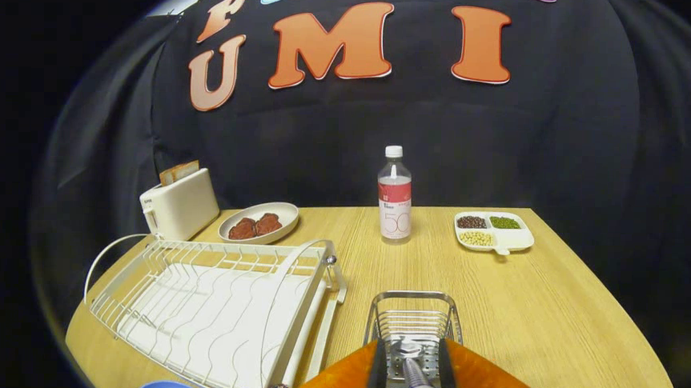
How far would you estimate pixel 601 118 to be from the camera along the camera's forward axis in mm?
436

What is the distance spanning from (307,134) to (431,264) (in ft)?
1.71

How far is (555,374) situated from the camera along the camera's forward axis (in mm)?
131

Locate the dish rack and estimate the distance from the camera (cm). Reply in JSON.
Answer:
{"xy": [210, 314], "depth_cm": 30.8}

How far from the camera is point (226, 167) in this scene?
0.83m

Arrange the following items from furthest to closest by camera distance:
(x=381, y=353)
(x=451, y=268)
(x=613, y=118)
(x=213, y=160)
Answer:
(x=213, y=160)
(x=613, y=118)
(x=451, y=268)
(x=381, y=353)

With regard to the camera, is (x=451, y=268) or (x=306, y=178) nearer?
(x=451, y=268)

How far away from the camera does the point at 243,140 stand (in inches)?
30.53

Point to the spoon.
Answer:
[415,380]

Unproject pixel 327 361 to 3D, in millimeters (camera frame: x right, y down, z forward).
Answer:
(-30, 193, 219)

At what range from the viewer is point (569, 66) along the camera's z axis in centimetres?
43.9

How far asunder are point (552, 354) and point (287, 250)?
37.2cm

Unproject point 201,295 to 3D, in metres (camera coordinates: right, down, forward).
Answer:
(-0.251, 0.171, 0.357)

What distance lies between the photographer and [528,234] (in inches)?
16.30

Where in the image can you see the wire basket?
[412,321]

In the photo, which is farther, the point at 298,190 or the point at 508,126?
the point at 298,190

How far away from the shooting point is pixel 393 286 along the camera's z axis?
0.35m

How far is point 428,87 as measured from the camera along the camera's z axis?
1.943ft

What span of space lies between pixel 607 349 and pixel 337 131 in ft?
2.48

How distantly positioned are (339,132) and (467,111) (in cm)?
33.6
